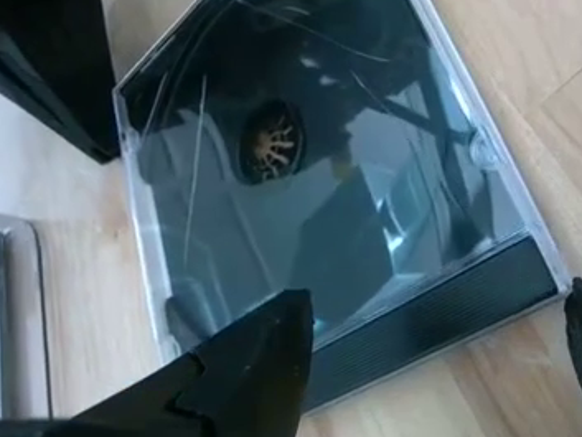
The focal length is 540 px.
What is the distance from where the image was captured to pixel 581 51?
112 mm

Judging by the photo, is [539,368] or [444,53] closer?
[539,368]

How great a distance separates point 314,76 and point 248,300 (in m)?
0.070

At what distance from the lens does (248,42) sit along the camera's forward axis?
184 millimetres

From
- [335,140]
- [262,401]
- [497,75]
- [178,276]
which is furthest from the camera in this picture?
[178,276]

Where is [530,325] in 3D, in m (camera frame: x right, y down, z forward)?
(0.050, 0.023, 0.106)

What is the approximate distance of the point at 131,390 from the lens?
2.78 inches

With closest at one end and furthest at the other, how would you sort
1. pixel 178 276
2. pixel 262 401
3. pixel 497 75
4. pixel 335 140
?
pixel 262 401
pixel 497 75
pixel 335 140
pixel 178 276

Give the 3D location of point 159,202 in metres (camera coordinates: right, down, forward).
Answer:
(-0.046, -0.006, 0.203)

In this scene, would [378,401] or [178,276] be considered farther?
[178,276]

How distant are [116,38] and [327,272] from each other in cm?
16.2

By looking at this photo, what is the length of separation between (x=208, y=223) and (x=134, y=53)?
94 mm

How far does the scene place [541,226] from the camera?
10.9 centimetres

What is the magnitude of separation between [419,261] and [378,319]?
0.71 inches

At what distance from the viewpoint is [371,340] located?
0.133 m

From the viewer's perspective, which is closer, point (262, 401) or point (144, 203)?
point (262, 401)

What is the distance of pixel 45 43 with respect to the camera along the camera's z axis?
201 mm

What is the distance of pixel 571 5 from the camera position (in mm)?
114

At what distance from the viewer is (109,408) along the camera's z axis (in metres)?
0.066

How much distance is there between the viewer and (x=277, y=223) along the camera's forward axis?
0.163 m

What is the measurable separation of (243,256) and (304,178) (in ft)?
0.104

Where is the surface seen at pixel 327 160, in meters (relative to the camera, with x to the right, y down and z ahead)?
(0.011, -0.017, 0.154)

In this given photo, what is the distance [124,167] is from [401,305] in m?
0.136
